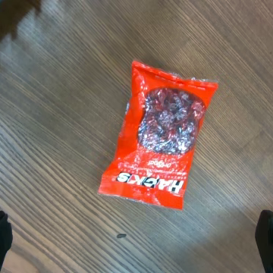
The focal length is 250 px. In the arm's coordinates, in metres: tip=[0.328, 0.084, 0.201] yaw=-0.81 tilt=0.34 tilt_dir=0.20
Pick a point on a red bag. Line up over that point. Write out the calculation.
Red bag: pixel (158, 136)
Spot straight below the gripper: (101, 135)
Offset right in the picture ≈ 0.062 m
Offset up in the picture ≈ 0.003 m
Picture right, in the arm's axes = (cos(yaw), sin(yaw)) = (cos(-0.81), sin(-0.81)) = (0.689, -0.724)
Picture up, in the arm's axes = (-sin(yaw), cos(yaw)) = (0.724, 0.689)
Move = offset right × picture right + offset up × picture up = 0.062 × (0.689, -0.724) + 0.003 × (0.724, 0.689) = (0.045, -0.043) m
Goal = tip + move = (0.328, 0.084) + (0.045, -0.043) = (0.373, 0.041) m
Length of the move = √(0.045² + (-0.043)²) = 0.062 m
Lined up to begin with (within 0.02 m)? 0.062 ≥ 0.02, so no
